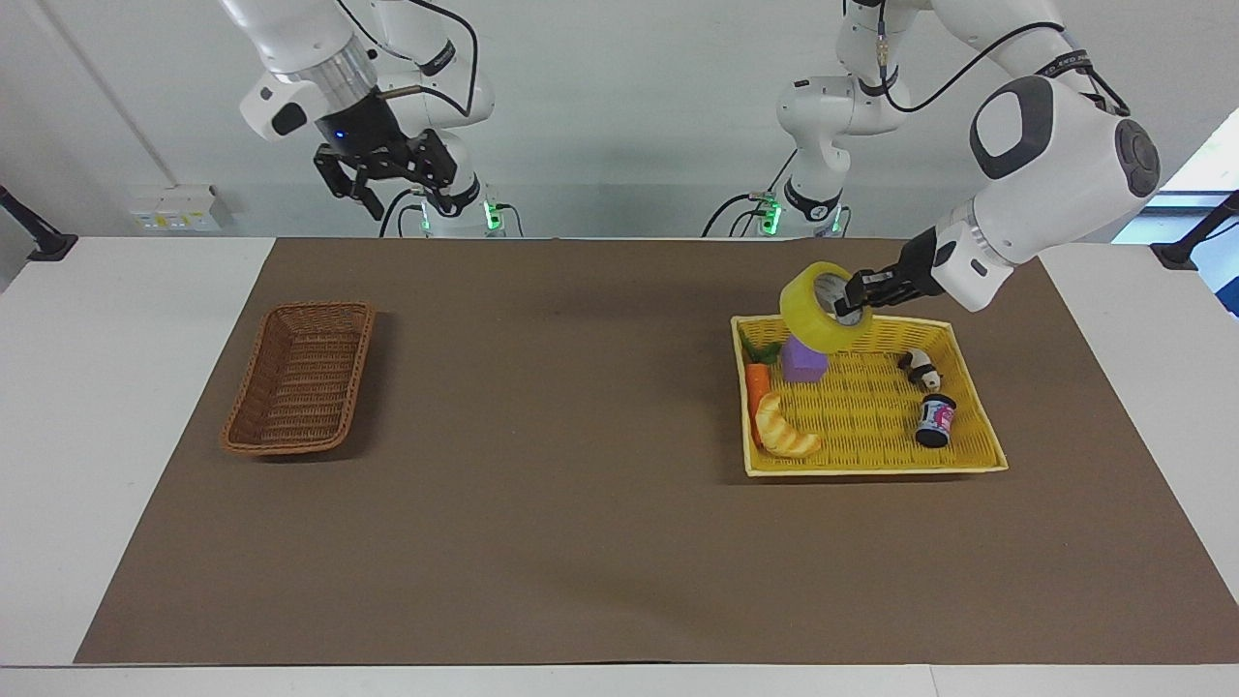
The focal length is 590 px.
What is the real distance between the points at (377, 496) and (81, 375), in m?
0.599
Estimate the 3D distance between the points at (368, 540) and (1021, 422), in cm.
106.4
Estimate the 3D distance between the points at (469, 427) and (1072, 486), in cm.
96.9
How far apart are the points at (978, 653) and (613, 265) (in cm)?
86.2
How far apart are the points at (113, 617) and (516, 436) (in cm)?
58.5
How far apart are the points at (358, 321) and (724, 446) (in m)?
0.676
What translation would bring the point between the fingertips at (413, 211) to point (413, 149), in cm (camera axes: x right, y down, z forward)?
2.9, -4.8, -8.3
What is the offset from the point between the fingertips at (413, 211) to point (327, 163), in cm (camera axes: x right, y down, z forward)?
-7.2, -3.8, -6.9
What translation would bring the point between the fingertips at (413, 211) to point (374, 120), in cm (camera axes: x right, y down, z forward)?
0.6, -6.1, -13.2
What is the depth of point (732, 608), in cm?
82.2
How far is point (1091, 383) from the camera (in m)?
1.049
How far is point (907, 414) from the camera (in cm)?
99.4
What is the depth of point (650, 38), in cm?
153.9
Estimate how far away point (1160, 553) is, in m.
0.878
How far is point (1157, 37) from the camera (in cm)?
154.9
